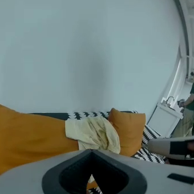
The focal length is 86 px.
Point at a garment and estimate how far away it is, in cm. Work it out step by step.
Position in the image: (93, 133)
Endpoints: (65, 130), (118, 135)
Size in pixels = √((118 − 65)² + (135 − 130)²) = 53 px
Actual size ≈ 19.7 cm
Distance = focal length × actual size / size in pixels = 86 × 19.7 / 53 = 32.0 cm
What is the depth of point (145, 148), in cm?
71.8
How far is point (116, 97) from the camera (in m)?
0.645
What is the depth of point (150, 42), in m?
0.547
